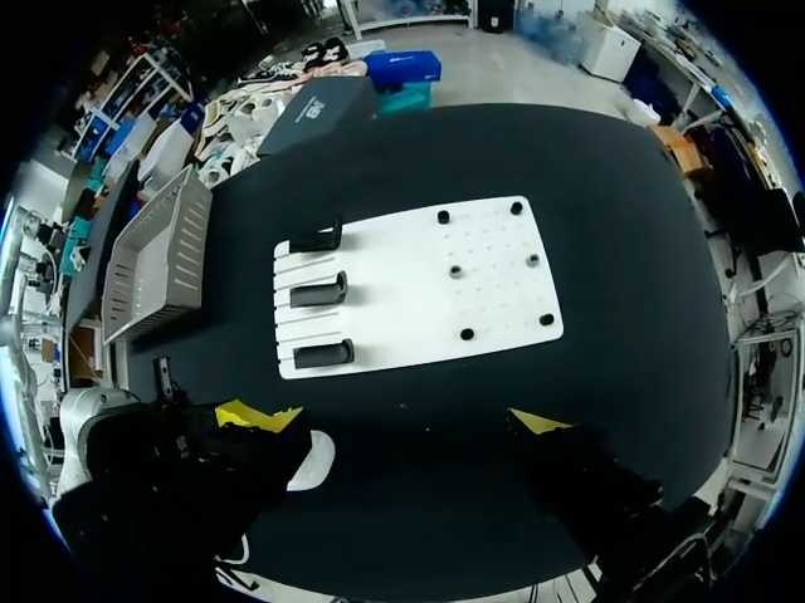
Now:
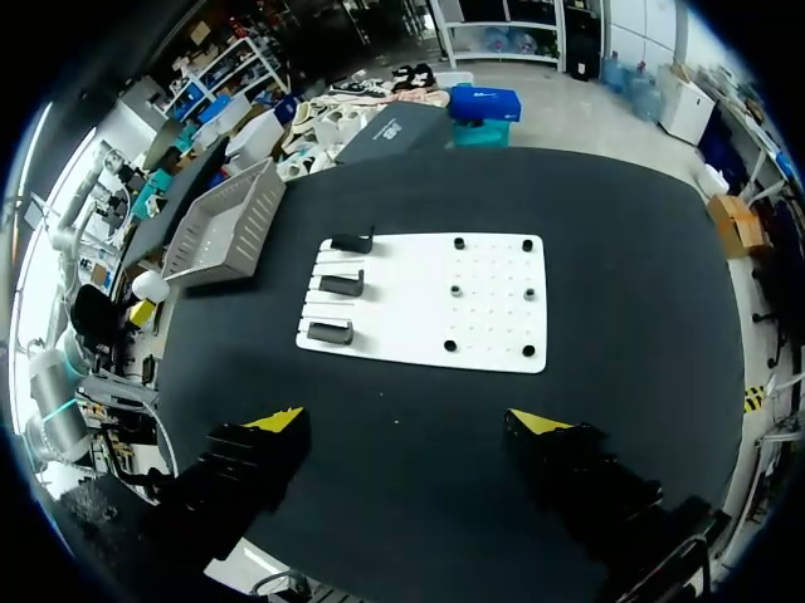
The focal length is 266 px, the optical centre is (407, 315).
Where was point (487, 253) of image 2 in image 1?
[475, 223]
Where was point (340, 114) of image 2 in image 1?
[252, 105]
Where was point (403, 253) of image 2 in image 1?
[381, 240]
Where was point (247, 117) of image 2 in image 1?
[153, 135]
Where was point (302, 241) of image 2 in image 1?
[249, 253]
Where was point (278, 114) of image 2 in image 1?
[185, 124]
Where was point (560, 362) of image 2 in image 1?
[576, 323]
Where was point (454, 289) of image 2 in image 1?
[454, 270]
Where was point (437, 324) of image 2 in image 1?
[445, 313]
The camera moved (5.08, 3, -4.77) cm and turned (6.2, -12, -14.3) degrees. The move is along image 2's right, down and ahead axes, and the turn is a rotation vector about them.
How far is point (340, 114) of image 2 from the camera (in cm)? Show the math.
Same point in image 1: (252, 105)
Lens distortion: too large to triangulate
Estimated depth ≈ 77.9 cm
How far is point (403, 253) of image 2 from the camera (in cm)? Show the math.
Same point in image 1: (381, 240)
Lens distortion: small
With the camera's turn undone = (381, 240) rotated by (-6.2, 12, 14.3) degrees = (452, 272)
Shift in x = 452 − 403 = 49 px
Pixels from centre = 452 − 407 = 45 px
Depth = (focal length × move right − pixels from centre × move ahead) / shift = (266 × 5.08 − 45 × (-4.77)) / 49 = (1351.28 − (-214.65)) / 49 = 1565.93 / 49 = 32.0 cm
